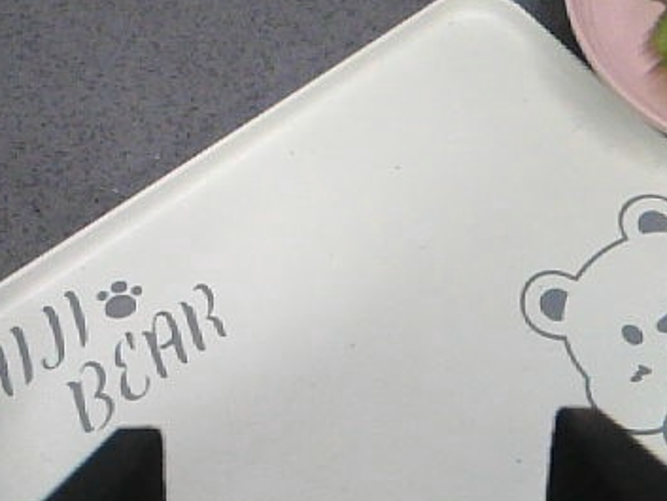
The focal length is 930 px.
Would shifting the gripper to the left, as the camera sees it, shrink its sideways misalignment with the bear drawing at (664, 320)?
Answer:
No.
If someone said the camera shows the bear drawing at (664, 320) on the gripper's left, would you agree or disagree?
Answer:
Disagree.
